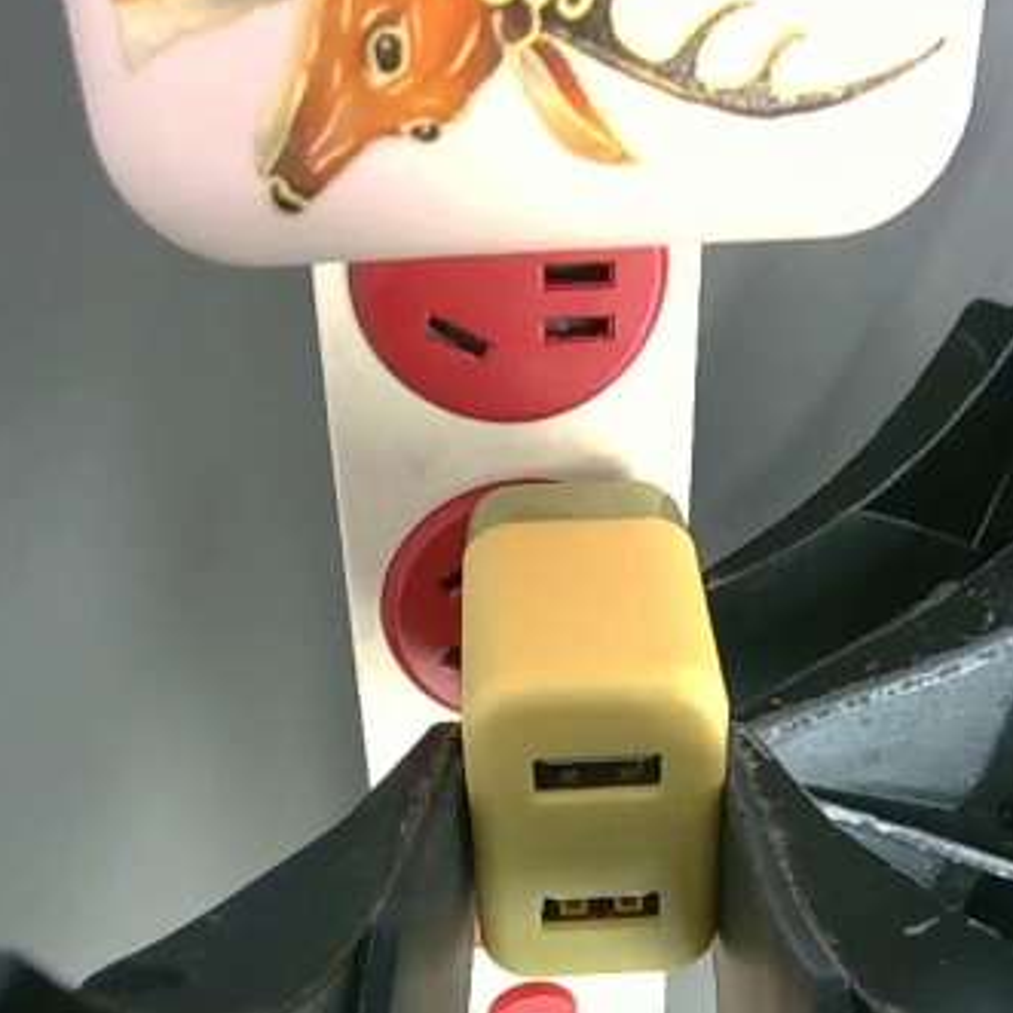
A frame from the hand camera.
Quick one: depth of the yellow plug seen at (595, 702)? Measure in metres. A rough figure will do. Estimated at 0.12 metres.
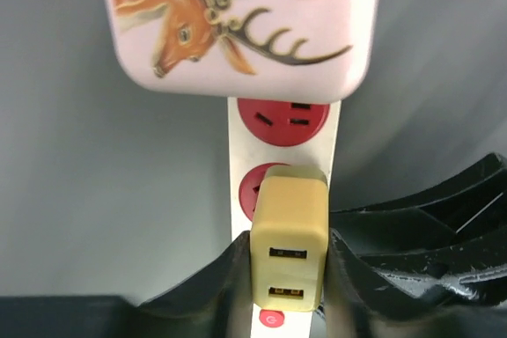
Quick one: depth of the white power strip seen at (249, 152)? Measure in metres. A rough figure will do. Estimated at 0.15 metres.
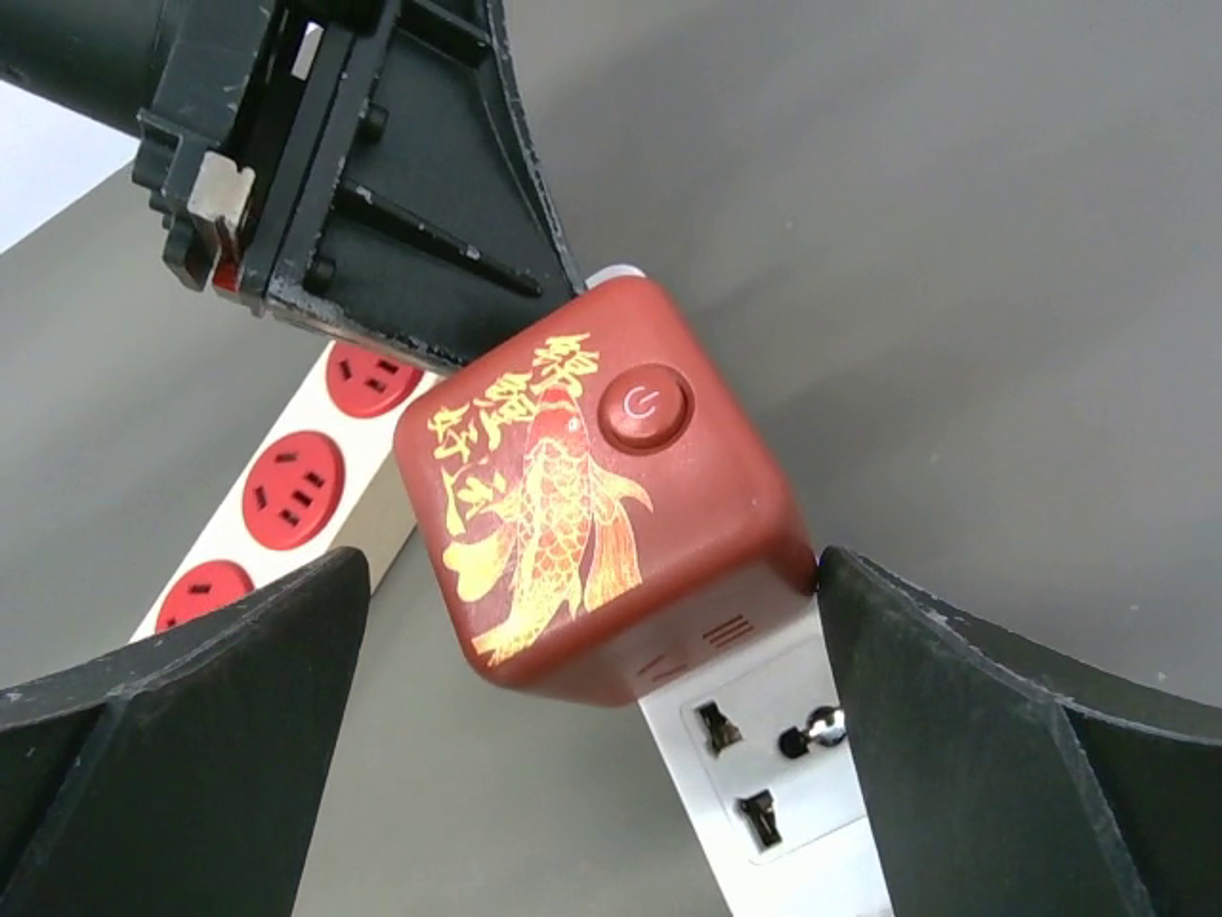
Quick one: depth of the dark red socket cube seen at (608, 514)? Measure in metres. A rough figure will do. Estimated at 0.11 metres.
